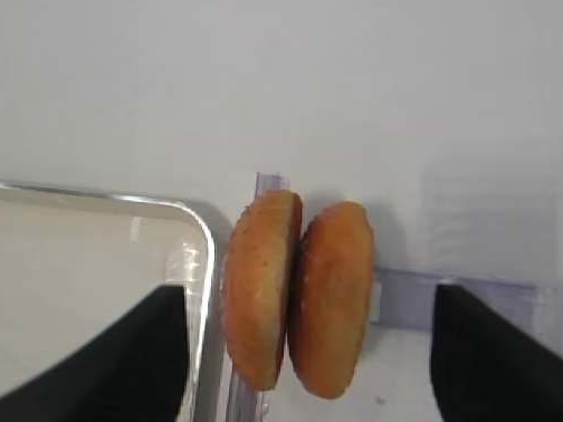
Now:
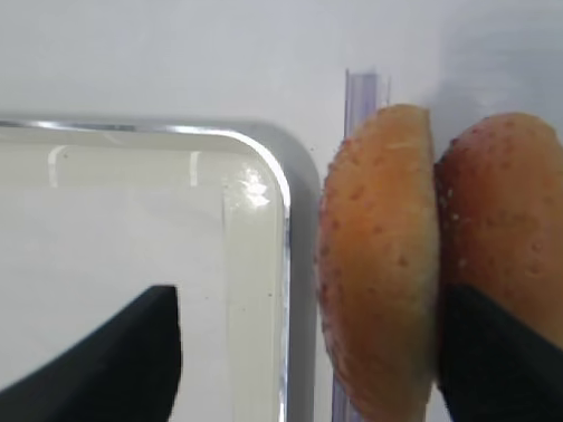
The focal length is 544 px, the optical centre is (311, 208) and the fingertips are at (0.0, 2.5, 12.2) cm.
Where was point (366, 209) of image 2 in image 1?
[251, 238]
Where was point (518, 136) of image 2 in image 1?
[341, 211]
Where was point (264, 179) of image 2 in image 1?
[198, 241]
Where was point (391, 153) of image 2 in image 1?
[270, 211]
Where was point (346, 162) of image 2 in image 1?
[245, 215]
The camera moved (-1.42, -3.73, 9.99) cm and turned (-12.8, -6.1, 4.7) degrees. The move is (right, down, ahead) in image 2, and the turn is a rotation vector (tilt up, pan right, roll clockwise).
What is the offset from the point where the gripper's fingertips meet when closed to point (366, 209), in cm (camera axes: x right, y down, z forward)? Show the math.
Same point in image 1: (251, 238)
Lens distortion: small
With the camera's turn undone = (251, 238) rotated by (12.8, 6.1, -4.7) degrees = (307, 118)
Shift in y = 118 − 209 = -91 px
Pixels from centre = 118 − 208 = -90 px
Depth = (focal length × move down − pixels from centre × move ahead) / shift = (544 × (-3.73) − (-90) × 9.99) / (-91) = (-2029.12 − (-899.1)) / (-91) = -1130.02 / (-91) = 12.4 cm
Right of the camera = (x − centre x) × depth / focal length = (366 − 311) × 12.4 / 544 = 1.3 cm
Down from the camera = (y − centre y) × depth / focal length = (209 − 208) × 12.4 / 544 = 0.0 cm
Offset = (right, down, depth) − fingertips = (1.3, 0.0, 12.4) − (0.0, 2.5, 12.2) = (1.3, -2.5, 0.2) cm
Is that point where the fingertips would close? no
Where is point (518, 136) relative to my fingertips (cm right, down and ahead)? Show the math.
Same point in image 1: (341, 211)
Lens distortion: small
With the camera's turn undone = (341, 211) rotated by (12.8, 6.1, -4.7) degrees = (396, 82)
Shift in x = 396 − 518 = -122 px
Pixels from centre = 396 − 311 = 85 px
Depth = (focal length × move right − pixels from centre × move ahead) / shift = (544 × (-1.42) − 85 × 9.99) / (-122) = (-772.48 − 849.15) / (-122) = -1621.63 / (-122) = 13.3 cm
Right of the camera = (x − centre x) × depth / focal length = (518 − 311) × 13.3 / 544 = 5.1 cm
Down from the camera = (y − centre y) × depth / focal length = (136 − 208) × 13.3 / 544 = -1.8 cm
Offset = (right, down, depth) − fingertips = (5.1, -1.8, 13.3) − (0.0, 2.5, 12.2) = (5.1, -4.3, 1.1) cm
Is that point where the fingertips would close? no
